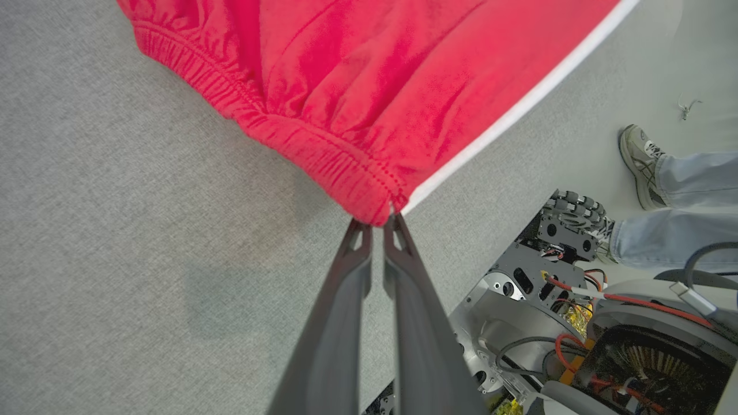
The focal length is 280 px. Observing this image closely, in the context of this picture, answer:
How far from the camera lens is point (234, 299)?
7.44 inches

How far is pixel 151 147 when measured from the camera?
176 millimetres

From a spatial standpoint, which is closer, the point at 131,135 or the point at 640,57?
the point at 131,135

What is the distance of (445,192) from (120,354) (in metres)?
0.257

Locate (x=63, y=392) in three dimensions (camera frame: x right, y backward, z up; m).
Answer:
(-0.188, -0.158, -0.121)

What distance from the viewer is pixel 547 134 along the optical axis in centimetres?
28.9

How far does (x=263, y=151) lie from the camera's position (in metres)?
0.196

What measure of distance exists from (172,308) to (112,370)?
5.2 cm

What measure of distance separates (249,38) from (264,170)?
3.26 inches

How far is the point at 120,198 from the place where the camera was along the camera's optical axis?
0.558ft

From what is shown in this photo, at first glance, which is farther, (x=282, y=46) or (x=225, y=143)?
(x=225, y=143)

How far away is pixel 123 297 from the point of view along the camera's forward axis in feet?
0.554

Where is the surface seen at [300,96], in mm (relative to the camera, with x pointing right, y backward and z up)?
(-39, -163, 59)

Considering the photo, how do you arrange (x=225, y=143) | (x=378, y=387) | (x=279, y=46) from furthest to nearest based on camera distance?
(x=378, y=387) > (x=225, y=143) > (x=279, y=46)

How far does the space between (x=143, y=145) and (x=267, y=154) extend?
76 millimetres

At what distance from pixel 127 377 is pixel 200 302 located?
0.207 feet

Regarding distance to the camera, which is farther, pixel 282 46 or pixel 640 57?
pixel 640 57

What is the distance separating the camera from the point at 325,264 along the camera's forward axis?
21.0cm

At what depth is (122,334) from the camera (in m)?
0.168

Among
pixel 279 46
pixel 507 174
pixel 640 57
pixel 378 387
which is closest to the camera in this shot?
pixel 279 46

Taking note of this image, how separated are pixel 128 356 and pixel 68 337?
0.036 m

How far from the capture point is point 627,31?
343 mm

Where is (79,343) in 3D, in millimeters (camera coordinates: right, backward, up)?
(-177, -161, -90)
